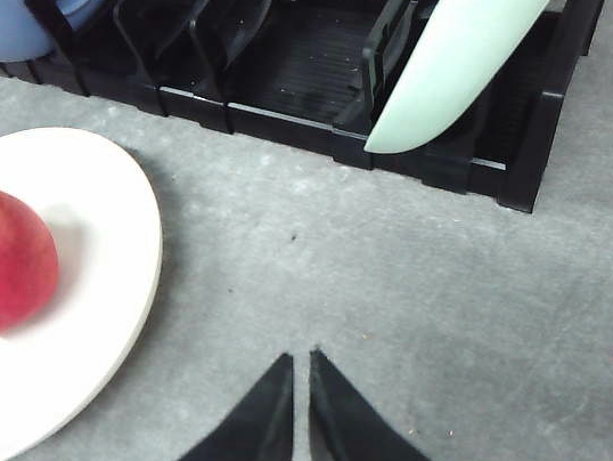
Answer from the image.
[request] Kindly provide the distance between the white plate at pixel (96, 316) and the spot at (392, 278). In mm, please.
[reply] 158 millimeters
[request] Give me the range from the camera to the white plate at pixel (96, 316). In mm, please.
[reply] 275 millimeters
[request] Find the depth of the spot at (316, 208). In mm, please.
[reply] 275 millimeters
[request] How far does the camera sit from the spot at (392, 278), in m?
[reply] 0.246 meters
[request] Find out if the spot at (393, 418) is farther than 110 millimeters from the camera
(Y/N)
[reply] Y
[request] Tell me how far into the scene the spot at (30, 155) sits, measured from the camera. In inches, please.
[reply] 12.9 inches
